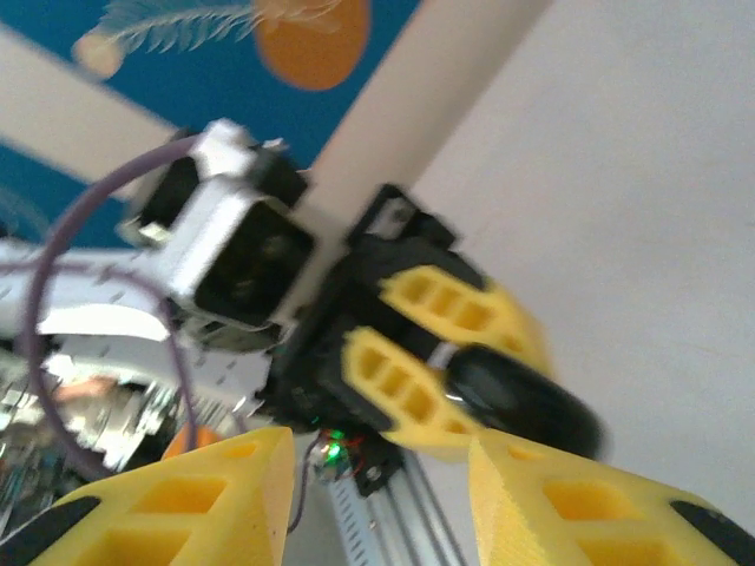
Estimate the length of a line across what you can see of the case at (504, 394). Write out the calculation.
True size ≈ 4.6 cm
Opposite edges: (446, 365), (602, 443)
Apparent size = √((602 - 446)² + (443 - 365)²) = 174 px
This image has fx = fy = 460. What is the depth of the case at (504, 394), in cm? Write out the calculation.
Distance = focal length × true size / apparent size = 460 × 4.6 / 174 = 12.2 cm
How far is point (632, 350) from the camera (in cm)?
35.5
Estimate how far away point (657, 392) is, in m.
0.33
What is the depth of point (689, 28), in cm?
44.0
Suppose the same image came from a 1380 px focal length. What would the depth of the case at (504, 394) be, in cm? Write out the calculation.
Distance = focal length × true size / apparent size = 1380 × 4.6 / 174 = 36.5 cm
